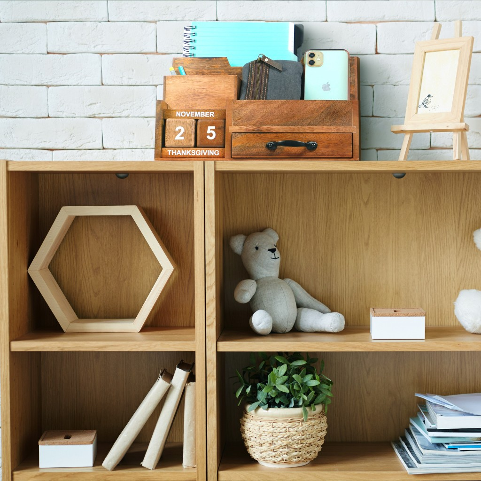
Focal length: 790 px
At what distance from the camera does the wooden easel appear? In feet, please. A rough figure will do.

4 ft

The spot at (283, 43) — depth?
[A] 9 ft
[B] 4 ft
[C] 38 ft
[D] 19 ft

[B] 4 ft

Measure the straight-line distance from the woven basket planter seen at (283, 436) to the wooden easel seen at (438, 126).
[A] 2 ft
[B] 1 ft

[A] 2 ft

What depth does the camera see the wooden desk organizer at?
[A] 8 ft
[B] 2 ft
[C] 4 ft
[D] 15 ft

[C] 4 ft

